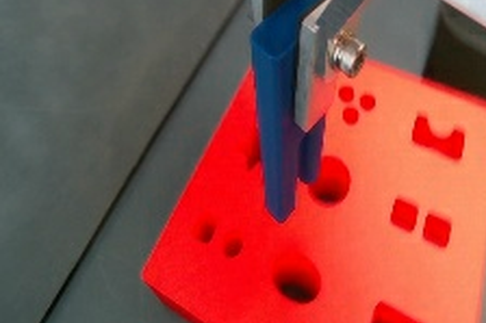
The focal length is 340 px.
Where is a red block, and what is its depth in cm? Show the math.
Position in the image: (365, 304)
Opposite edges: (169, 225), (483, 260)
Span in the image = √((483 - 169)² + (260 - 225)²) = 316 px
Actual span ≈ 23.9 cm
Depth = focal length × actual span / span in the image = 340 × 23.9 / 316 = 25.7 cm
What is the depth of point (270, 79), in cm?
13.1
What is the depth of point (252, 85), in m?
0.333
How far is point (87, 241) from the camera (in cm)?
32.1
